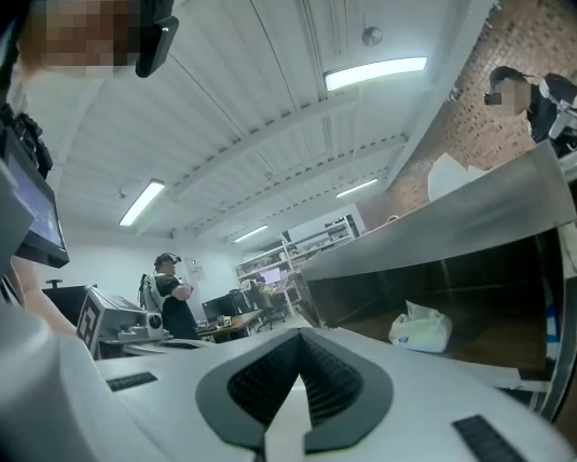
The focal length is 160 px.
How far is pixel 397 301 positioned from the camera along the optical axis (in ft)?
1.952

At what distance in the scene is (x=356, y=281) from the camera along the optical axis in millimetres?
752

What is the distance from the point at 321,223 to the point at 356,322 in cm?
343.2

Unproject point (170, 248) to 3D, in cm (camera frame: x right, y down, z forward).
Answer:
(-268.1, 35.5, 330.5)

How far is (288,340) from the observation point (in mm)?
90

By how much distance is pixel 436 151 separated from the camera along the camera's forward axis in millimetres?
1965

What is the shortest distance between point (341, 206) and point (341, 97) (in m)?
2.502

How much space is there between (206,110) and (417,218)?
2.104 m

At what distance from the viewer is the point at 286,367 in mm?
82

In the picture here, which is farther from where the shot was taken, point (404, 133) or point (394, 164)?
point (394, 164)

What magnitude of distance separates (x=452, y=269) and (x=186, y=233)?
4.526 m

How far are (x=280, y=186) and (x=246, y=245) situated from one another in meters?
1.899

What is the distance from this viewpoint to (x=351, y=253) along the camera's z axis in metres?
0.366

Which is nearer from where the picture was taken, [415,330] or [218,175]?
[415,330]

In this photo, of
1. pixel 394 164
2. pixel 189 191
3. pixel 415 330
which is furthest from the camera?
pixel 394 164

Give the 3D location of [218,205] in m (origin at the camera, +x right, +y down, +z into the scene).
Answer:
(-1.489, -0.550, 3.359)

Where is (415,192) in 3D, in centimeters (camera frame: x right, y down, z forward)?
(276.2, -90.5, 294.8)

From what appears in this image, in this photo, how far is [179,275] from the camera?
10.349 ft

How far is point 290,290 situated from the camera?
3.558m

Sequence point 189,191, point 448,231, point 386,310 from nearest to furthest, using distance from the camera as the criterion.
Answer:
point 448,231, point 386,310, point 189,191

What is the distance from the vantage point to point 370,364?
5.3 centimetres

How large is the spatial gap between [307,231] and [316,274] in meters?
3.411

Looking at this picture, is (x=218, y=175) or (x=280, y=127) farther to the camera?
(x=218, y=175)
